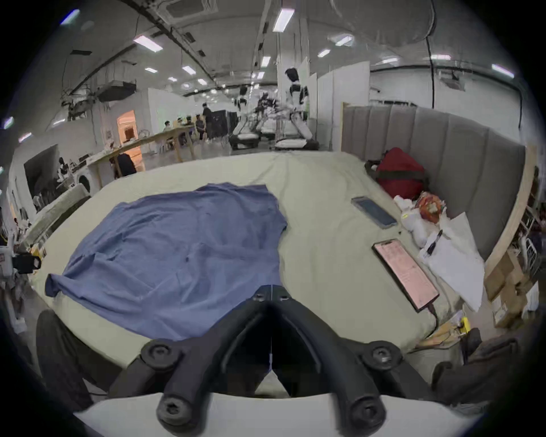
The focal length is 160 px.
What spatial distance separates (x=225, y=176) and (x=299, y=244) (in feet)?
1.64

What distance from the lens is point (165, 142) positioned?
5123mm

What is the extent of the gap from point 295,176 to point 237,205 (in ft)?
1.02

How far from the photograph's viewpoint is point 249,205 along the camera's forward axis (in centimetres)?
40.7

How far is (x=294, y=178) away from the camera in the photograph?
0.61 metres

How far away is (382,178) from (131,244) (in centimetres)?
83.5

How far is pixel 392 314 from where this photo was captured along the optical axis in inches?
6.74

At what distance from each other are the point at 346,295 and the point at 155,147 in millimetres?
7652

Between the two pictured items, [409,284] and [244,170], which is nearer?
[409,284]

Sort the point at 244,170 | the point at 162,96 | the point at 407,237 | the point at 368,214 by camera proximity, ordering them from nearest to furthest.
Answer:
the point at 407,237, the point at 368,214, the point at 244,170, the point at 162,96

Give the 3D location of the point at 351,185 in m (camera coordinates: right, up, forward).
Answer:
(0.293, 0.125, 0.552)

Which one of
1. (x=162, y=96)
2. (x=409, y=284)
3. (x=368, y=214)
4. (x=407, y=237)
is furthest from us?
(x=162, y=96)

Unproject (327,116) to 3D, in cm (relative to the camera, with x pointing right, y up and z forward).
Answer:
(116.0, 219.2, 289.3)

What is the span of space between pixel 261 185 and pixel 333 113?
3190 millimetres

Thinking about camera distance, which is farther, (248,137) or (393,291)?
(248,137)

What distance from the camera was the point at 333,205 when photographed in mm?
436

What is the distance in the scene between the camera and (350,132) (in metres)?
0.90

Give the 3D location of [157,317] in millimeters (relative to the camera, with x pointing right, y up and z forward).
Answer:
(-163, -140, 161)

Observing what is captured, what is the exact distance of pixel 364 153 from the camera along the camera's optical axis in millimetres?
794

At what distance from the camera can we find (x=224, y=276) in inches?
9.79

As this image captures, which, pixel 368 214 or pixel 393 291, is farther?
pixel 368 214

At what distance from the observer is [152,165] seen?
3.75 m

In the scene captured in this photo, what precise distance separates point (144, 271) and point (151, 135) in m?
1.99
